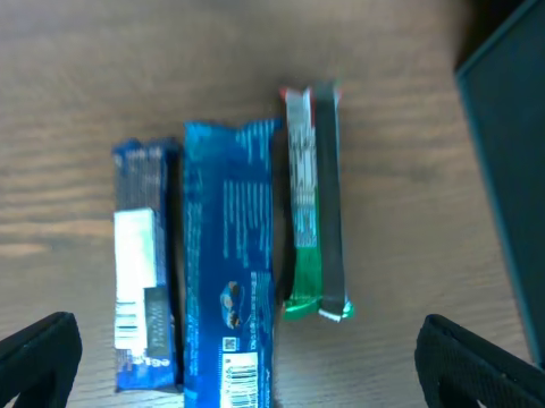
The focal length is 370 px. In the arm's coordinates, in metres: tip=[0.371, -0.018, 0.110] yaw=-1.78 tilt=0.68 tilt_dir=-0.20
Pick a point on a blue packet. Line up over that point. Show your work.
Blue packet: at (227, 272)
Going straight down, the gripper lands at: (244, 315)
Offset right in the picture ≈ -0.008 m
Offset up in the picture ≈ 0.020 m
Picture right, in the arm's axes = (cos(yaw), sin(yaw)) = (cos(-1.78), sin(-1.78)) = (-0.208, -0.978)
Picture up, in the arm's axes = (-sin(yaw), cos(yaw)) = (0.978, -0.208)
Move = offset right × picture right + offset up × picture up = -0.008 × (-0.208, -0.978) + 0.020 × (0.978, -0.208) = (0.021, 0.004) m
New position = tip + move = (0.371, -0.018) + (0.021, 0.004) = (0.392, -0.014) m
Length of the move = √(0.021² + 0.004²) = 0.021 m
Already lined up (within 0.02 m)? 0.021 ≥ 0.02, so no
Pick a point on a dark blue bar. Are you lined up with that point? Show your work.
Dark blue bar: at (142, 261)
Going straight down, the gripper lands at: (244, 315)
Offset right in the picture ≈ -0.054 m
Offset up in the picture ≈ 0.025 m
Picture right, in the arm's axes = (cos(yaw), sin(yaw)) = (cos(-1.78), sin(-1.78)) = (-0.208, -0.978)
Picture up, in the arm's axes = (-sin(yaw), cos(yaw)) = (0.978, -0.208)
Move = offset right × picture right + offset up × picture up = -0.054 × (-0.208, -0.978) + 0.025 × (0.978, -0.208) = (0.036, 0.048) m
New position = tip + move = (0.371, -0.018) + (0.036, 0.048) = (0.407, 0.030) m
Length of the move = √(0.036² + 0.048²) = 0.060 m
Lined up (within 0.02 m)? 0.060 ≥ 0.02, so no
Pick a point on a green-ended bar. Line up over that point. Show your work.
Green-ended bar: at (316, 204)
Going straight down, the gripper lands at: (244, 315)
Offset right in the picture ≈ 0.038 m
Offset up in the picture ≈ 0.057 m
Picture right, in the arm's axes = (cos(yaw), sin(yaw)) = (cos(-1.78), sin(-1.78)) = (-0.208, -0.978)
Picture up, in the arm's axes = (-sin(yaw), cos(yaw)) = (0.978, -0.208)
Move = offset right × picture right + offset up × picture up = 0.038 × (-0.208, -0.978) + 0.057 × (0.978, -0.208) = (0.048, -0.049) m
New position = tip + move = (0.371, -0.018) + (0.048, -0.049) = (0.419, -0.067) m
Length of the move = √(0.048² + (-0.049)²) = 0.069 m
Already lined up (within 0.02 m)? 0.069 ≥ 0.02, so no
